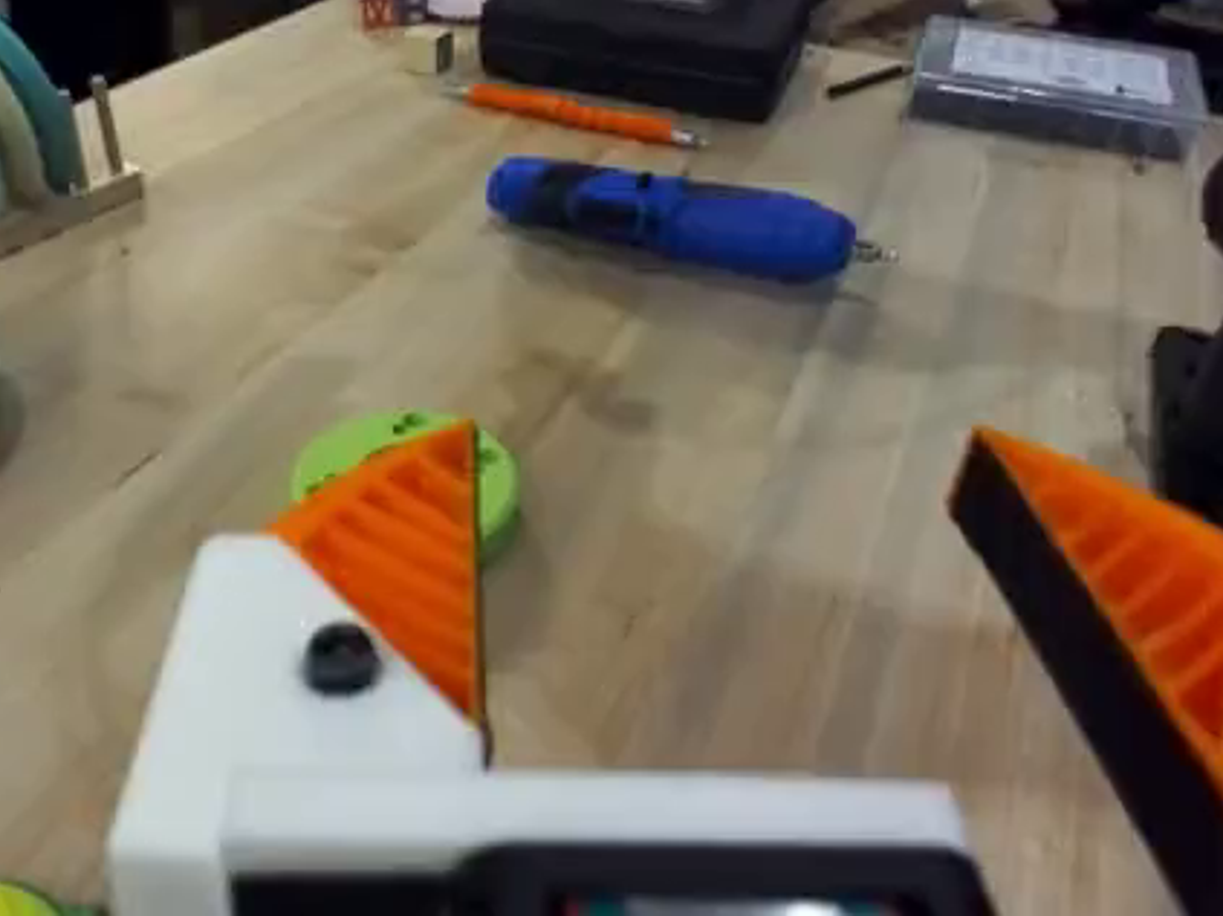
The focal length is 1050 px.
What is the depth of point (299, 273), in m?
0.58
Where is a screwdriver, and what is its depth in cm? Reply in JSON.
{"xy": [675, 218], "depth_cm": 58.0}
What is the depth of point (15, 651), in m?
0.36
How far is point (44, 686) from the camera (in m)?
0.35
